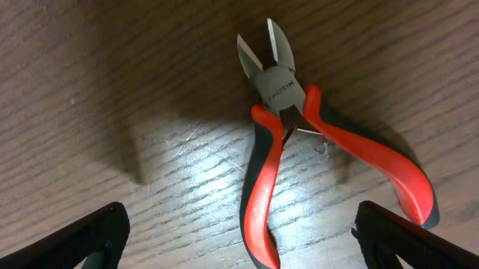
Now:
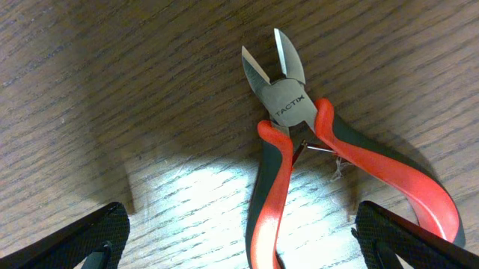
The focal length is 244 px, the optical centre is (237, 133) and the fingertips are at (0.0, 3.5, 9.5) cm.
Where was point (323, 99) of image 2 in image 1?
[312, 86]
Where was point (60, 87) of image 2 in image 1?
[70, 72]
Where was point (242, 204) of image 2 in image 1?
[237, 182]
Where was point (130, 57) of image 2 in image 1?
[135, 44]
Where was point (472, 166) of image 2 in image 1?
[450, 151]
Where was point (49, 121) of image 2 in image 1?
[60, 103]
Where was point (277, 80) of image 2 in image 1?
[269, 67]
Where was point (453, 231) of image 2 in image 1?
[428, 210]
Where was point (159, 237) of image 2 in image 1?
[161, 211]
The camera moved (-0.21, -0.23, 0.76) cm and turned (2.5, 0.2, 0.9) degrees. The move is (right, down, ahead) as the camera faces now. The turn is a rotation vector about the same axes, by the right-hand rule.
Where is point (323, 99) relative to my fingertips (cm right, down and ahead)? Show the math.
Same point in image 1: (312, 86)
Lens distortion: small
Corrected for the turn = (312, 86) rotated by (-2.5, -0.2, -0.9) degrees = (310, 96)
Shift in x = 310 - 323 = -13 px
Pixels from centre = 310 - 237 = 73 px
Depth = (focal length · move right - pixels from centre · move ahead) / shift = (244 · (-0.21) - 73 · 0.76) / (-13) = (-51.24 - 55.48) / (-13) = -106.72 / (-13) = 8.2 cm
Right of the camera = (x - centre x) · depth / focal length = (323 - 237) · 8.2 / 244 = 2.9 cm
Down from the camera = (y - centre y) · depth / focal length = (99 - 133) · 8.2 / 244 = -1.1 cm
Offset = (right, down, depth) - fingertips = (2.9, -1.1, 8.2) - (0.0, 3.5, 9.5) = (2.9, -4.6, -1.3) cm
Is that point where the fingertips would close? no
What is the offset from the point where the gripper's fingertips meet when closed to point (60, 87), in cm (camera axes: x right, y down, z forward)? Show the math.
Same point in image 1: (70, 72)
Lens distortion: small, but the shift is too small to rely on once the turn is undone
Depth ≈ 8.5 cm
Right of the camera = (x - centre x) · depth / focal length = (60 - 237) · 8.5 / 244 = -6.2 cm
Down from the camera = (y - centre y) · depth / focal length = (87 - 133) · 8.5 / 244 = -1.6 cm
Offset = (right, down, depth) - fingertips = (-6.2, -1.6, 8.5) - (0.0, 3.5, 9.5) = (-6.2, -5.1, -1.0) cm
Is that point where the fingertips would close? no
